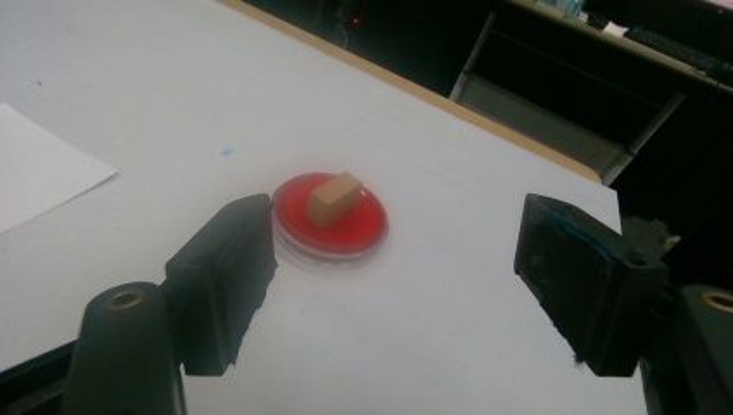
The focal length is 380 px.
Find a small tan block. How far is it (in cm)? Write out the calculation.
Location: (334, 196)
Edges: (310, 220), (353, 178)
Size in pixels = √((353 - 310)² + (220 - 178)²) = 60 px
Real size ≈ 3.9 cm
Distance from the camera = focal length · real size / size in pixels = 380 · 3.9 / 60 = 24.7 cm
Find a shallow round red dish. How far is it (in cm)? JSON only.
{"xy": [350, 237], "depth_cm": 23.6}
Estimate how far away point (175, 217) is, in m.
0.229
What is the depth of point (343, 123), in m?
0.377
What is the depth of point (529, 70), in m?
1.561
